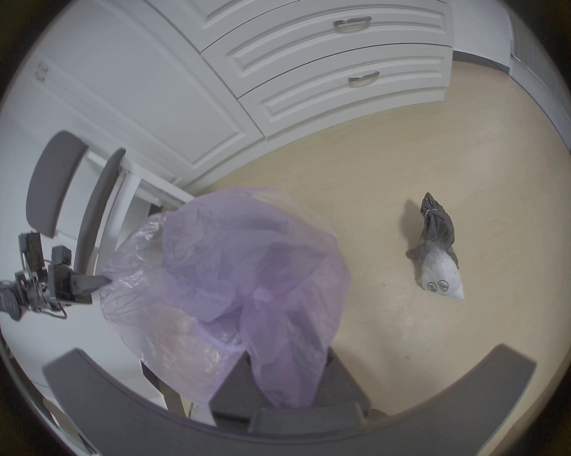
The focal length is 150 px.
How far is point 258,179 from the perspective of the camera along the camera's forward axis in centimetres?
59.7

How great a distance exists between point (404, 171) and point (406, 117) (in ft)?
0.886

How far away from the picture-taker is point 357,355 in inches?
10.95

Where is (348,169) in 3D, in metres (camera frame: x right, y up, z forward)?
(0.198, 0.182, 0.442)

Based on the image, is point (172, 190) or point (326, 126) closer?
point (172, 190)

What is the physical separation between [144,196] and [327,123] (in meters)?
1.011

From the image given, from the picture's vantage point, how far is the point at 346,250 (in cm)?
37.4

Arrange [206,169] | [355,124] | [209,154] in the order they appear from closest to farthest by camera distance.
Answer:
[355,124], [209,154], [206,169]

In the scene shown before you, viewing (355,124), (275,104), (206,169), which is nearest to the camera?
(275,104)

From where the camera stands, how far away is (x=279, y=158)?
584 mm

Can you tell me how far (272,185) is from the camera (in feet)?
1.811

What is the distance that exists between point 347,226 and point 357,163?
212 mm

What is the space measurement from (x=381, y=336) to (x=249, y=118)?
0.736 metres

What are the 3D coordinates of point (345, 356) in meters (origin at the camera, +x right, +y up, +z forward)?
(0.143, -0.304, 0.288)

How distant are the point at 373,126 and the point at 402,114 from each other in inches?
5.72

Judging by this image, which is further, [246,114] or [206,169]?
[206,169]

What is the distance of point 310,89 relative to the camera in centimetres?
37.7

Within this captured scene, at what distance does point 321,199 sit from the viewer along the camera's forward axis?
45.1cm

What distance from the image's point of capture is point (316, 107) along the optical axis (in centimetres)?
43.8

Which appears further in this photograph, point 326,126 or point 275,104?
point 326,126

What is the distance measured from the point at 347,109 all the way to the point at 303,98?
17.7 centimetres

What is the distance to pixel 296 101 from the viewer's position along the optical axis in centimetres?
41.7

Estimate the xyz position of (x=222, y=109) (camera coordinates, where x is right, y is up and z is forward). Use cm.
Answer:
(-20.5, 38.9, 40.5)
